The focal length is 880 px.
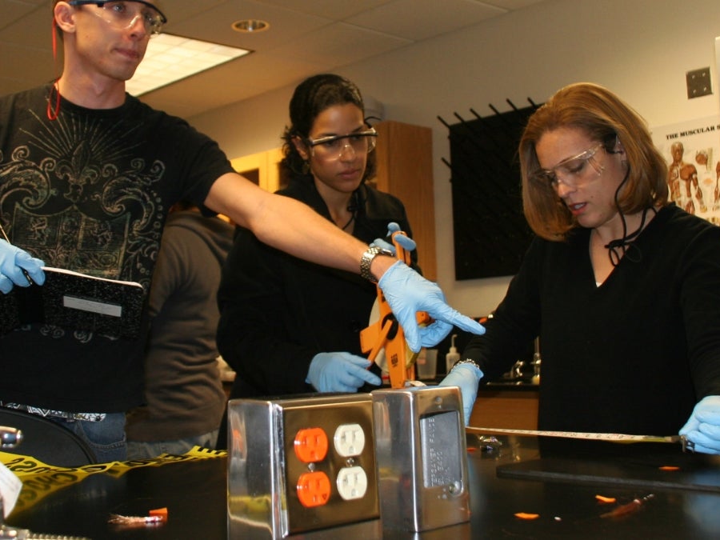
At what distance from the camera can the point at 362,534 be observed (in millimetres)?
893

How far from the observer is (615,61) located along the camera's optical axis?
11.9 feet

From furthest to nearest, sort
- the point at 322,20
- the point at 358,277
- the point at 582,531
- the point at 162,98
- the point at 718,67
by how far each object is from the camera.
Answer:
1. the point at 162,98
2. the point at 322,20
3. the point at 718,67
4. the point at 358,277
5. the point at 582,531

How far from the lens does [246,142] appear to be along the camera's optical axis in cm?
558

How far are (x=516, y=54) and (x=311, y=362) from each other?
2.60 metres

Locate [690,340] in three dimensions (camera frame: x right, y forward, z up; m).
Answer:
(0.55, 1.45, -0.12)

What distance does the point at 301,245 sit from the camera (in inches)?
61.9

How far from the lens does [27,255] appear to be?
4.55 ft

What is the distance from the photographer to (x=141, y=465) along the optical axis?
148 cm

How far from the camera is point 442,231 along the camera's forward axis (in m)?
4.38

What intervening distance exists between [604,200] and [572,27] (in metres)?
2.39

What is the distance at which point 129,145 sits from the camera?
169 centimetres

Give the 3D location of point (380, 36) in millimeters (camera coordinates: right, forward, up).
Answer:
(103, 4395, 1169)

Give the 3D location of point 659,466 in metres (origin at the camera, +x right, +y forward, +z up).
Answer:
(0.41, 1.18, -0.27)

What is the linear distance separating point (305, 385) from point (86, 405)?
49 centimetres

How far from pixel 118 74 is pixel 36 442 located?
0.67m

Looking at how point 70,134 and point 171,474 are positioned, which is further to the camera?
point 70,134

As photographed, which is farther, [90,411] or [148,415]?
[148,415]

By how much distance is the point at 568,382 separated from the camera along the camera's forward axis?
1650mm

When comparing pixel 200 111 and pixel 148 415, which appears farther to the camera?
pixel 200 111

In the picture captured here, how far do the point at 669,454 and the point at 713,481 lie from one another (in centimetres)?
25

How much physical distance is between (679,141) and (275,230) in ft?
7.70

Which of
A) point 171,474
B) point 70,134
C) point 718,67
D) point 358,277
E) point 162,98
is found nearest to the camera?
point 171,474
